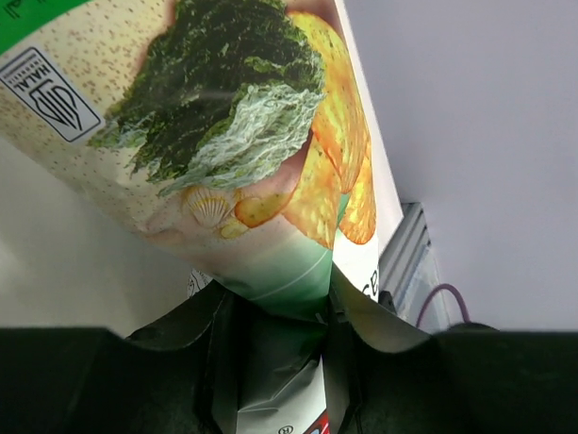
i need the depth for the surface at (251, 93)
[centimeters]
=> Somewhere near 8.3 centimeters.
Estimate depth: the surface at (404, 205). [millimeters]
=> Estimated at 610 millimeters.
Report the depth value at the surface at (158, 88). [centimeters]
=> Close to 7.6 centimeters.
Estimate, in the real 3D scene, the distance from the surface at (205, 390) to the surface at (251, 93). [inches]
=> Approximately 2.5 inches.
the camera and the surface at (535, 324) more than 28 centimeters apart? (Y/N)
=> Y
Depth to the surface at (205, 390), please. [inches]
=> Looks like 2.9 inches.
